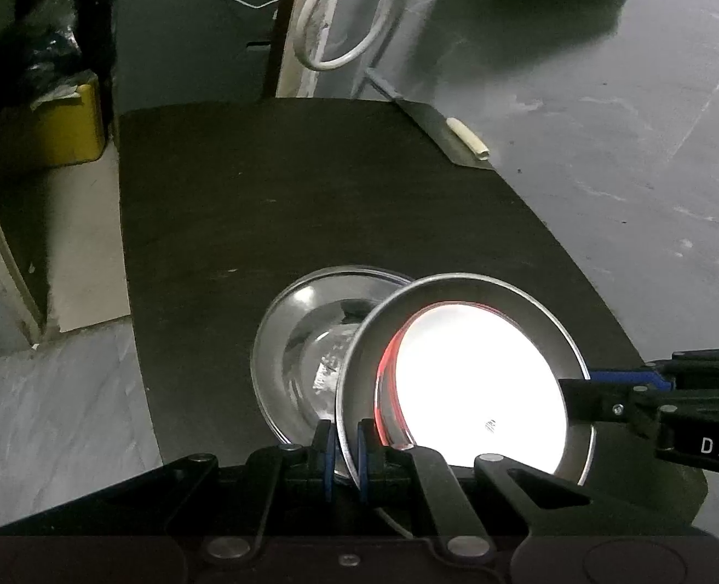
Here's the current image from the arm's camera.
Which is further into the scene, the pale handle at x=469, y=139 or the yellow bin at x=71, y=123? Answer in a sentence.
Measured from the camera, the farther of the pale handle at x=469, y=139 and the yellow bin at x=71, y=123 is the yellow bin.
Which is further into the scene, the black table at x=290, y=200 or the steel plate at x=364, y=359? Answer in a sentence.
Measured from the camera, the farther of the black table at x=290, y=200 and the steel plate at x=364, y=359 is the black table.
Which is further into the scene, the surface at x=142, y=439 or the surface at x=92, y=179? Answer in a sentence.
Measured from the camera, the farther of the surface at x=142, y=439 and the surface at x=92, y=179 is the surface at x=92, y=179.
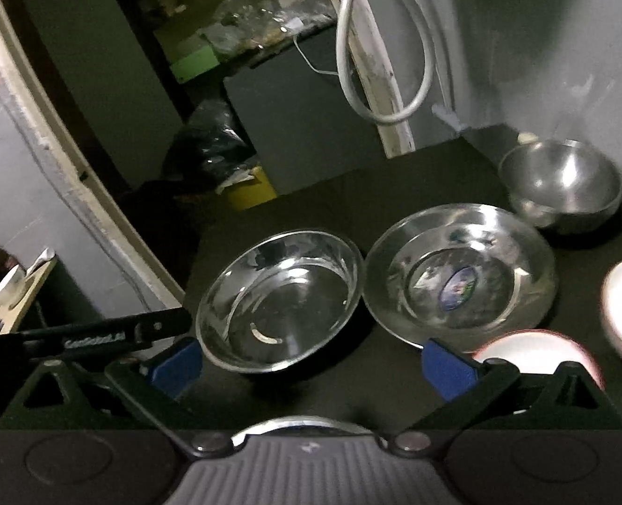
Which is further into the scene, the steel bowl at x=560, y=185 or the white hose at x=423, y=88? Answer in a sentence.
Measured from the camera, the farther of the steel bowl at x=560, y=185 and the white hose at x=423, y=88 is the white hose.
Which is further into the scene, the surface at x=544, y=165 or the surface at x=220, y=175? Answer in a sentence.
Measured from the camera, the farther of the surface at x=544, y=165 and the surface at x=220, y=175 is the surface at x=220, y=175.
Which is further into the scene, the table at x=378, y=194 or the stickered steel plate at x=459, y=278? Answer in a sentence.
Measured from the camera, the farther of the table at x=378, y=194 and the stickered steel plate at x=459, y=278 is the table.
